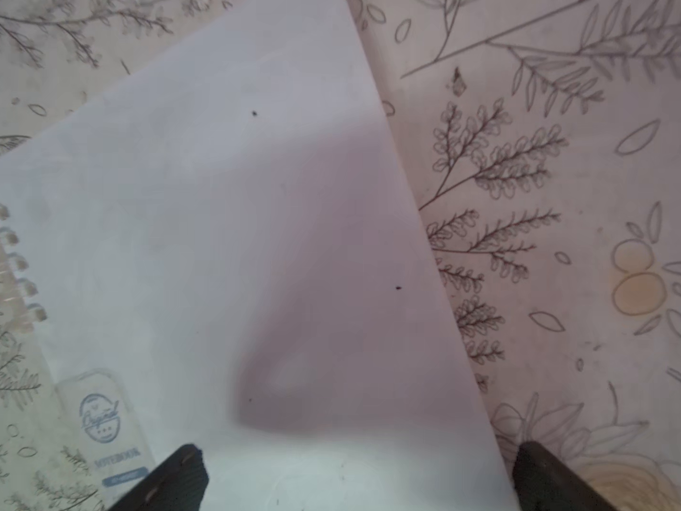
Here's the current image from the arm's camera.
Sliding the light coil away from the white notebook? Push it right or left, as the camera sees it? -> left
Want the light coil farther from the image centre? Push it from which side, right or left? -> right
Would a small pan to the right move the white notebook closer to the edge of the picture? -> yes
